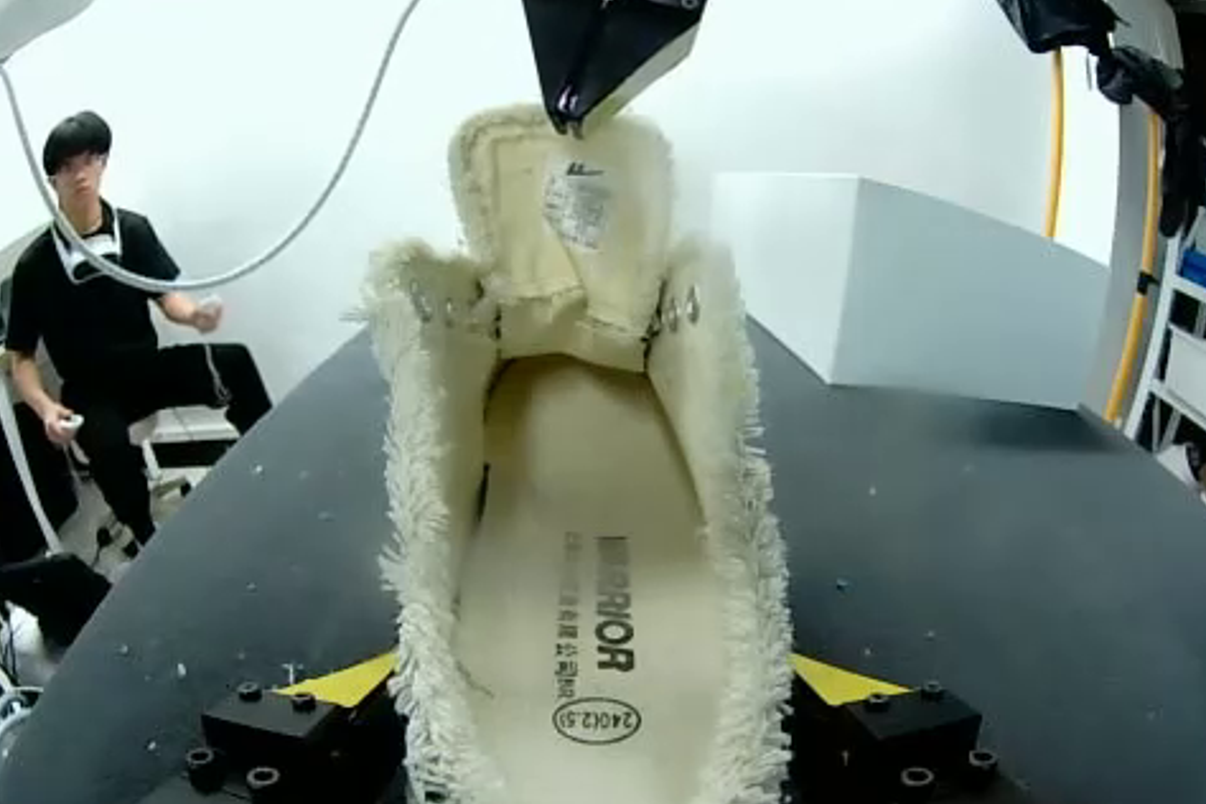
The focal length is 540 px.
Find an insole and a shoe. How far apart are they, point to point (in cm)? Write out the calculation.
Insole: at (589, 627), depth: about 12.0 cm
Shoe: at (583, 563), depth: about 13.6 cm
Gap across the image: about 1.2 cm
Depth gap = 13.6 - 12.0 = 1.6 cm
Distance = sqrt(gap across the image^2 + depth gap^2) = sqrt(1.2^2 + 1.6^2) = 2.0 cm
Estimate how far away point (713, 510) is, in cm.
10.0
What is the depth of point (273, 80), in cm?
105.8
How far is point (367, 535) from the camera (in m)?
0.184
